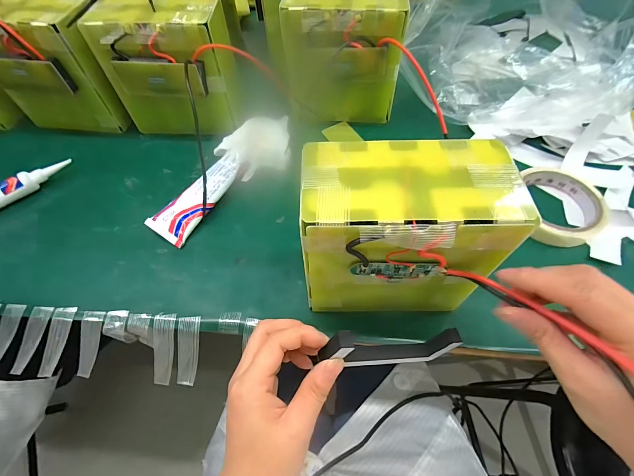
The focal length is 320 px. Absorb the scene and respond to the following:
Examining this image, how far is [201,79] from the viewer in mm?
365

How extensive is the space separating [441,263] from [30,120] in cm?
60.3

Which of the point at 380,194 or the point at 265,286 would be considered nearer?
the point at 380,194

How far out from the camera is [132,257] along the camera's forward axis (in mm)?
349

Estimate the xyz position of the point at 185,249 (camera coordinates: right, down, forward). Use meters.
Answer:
(-0.146, 0.013, 0.349)

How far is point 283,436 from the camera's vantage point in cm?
19.5

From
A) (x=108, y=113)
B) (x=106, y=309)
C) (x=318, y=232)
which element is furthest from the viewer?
(x=108, y=113)

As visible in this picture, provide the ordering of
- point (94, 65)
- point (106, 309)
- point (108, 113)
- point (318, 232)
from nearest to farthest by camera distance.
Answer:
point (318, 232) → point (106, 309) → point (94, 65) → point (108, 113)

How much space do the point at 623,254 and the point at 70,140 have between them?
2.306 feet

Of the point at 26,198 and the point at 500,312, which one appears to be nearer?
the point at 500,312

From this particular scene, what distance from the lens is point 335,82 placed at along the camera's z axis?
39.2 centimetres

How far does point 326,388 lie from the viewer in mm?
211

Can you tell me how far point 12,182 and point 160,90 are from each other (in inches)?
8.22

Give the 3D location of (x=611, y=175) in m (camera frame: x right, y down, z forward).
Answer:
(0.344, -0.074, 0.370)

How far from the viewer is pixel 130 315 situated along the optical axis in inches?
12.05

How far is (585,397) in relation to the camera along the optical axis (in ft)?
0.576

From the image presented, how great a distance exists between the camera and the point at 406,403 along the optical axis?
1.326 feet

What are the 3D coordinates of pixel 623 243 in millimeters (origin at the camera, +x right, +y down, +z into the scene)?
(321, 6, 333)

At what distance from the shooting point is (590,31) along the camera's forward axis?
0.468 m

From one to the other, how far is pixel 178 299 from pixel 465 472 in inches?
14.39

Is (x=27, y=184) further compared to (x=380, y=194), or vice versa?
(x=27, y=184)

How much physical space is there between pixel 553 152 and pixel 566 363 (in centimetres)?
32.1

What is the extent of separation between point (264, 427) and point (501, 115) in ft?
1.446
